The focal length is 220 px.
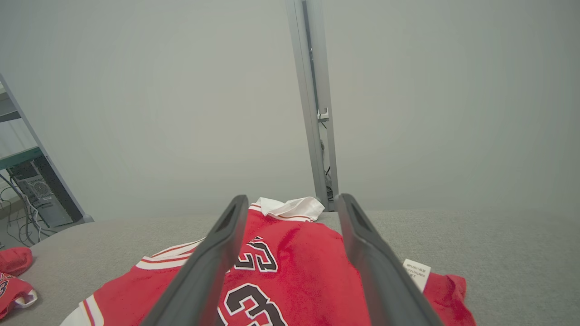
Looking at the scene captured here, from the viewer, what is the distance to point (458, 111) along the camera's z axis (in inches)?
19.05

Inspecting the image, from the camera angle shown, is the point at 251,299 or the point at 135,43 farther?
the point at 135,43

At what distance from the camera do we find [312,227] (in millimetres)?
284

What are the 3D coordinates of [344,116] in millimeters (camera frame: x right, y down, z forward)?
(136, -114, 552)

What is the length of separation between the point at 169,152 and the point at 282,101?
0.384m

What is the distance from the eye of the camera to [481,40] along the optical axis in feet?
1.384

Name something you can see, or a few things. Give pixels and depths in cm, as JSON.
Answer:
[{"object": "metal post", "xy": [313, 113], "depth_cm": 57.0}]

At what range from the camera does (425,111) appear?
1.644 feet

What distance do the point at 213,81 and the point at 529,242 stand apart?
645 mm

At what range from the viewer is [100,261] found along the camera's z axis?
352 millimetres

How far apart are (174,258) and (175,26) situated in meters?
0.515

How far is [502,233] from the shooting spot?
0.269 meters

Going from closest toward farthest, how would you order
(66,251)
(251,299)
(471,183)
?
(251,299) < (66,251) < (471,183)

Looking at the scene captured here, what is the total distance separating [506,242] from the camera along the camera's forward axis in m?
0.254

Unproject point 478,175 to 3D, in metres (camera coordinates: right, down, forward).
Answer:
(0.460, 0.031, 0.532)

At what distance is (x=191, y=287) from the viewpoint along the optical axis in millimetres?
61

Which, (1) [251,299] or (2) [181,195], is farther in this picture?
(2) [181,195]

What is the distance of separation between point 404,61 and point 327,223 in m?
0.381
